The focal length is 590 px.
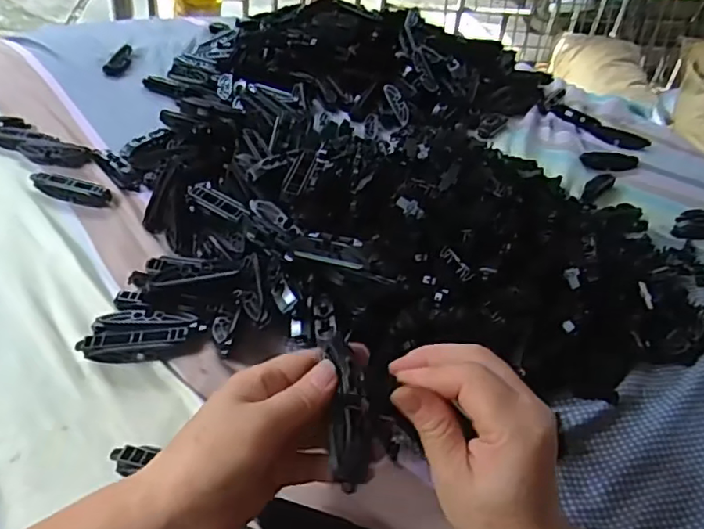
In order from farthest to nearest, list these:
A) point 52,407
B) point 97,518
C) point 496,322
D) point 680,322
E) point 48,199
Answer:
point 48,199 → point 680,322 → point 496,322 → point 52,407 → point 97,518

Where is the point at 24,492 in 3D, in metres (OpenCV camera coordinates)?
(-0.191, 0.133, 0.341)

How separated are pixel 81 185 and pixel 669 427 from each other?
0.554 m

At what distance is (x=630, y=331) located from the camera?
0.481m

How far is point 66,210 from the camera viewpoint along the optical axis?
0.561 metres

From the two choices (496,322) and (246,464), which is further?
(496,322)

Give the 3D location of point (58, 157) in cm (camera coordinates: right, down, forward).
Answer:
(-31.1, -11.3, 62.1)

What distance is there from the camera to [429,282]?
1.425 feet

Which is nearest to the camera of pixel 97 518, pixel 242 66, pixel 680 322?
pixel 97 518

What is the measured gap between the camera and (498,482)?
10.24 inches

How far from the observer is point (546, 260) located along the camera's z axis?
0.473m

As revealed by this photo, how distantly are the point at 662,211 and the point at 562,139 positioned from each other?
0.186m

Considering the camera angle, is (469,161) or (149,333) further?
(469,161)

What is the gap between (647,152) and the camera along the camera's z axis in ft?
2.738

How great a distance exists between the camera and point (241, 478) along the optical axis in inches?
10.87

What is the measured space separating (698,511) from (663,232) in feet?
1.205

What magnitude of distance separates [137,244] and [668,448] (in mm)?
463

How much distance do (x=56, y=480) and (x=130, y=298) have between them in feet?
0.480

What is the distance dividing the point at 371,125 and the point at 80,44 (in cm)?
46.9

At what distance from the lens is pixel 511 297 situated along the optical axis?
45.4 centimetres

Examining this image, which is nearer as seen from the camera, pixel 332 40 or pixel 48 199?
pixel 48 199

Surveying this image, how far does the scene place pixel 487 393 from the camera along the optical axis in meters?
0.273

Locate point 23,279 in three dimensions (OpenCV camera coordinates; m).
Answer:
(-0.268, 0.012, 0.477)
